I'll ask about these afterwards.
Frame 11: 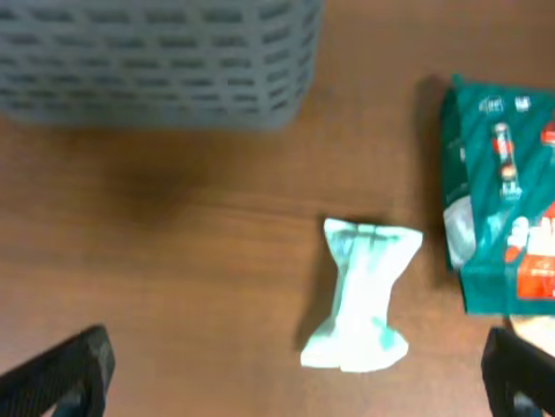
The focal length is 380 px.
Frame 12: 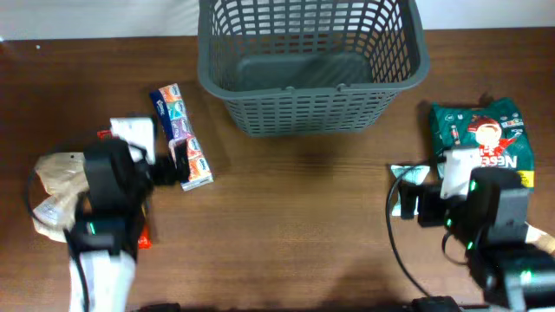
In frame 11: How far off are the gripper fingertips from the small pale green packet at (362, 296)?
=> ~215 mm.
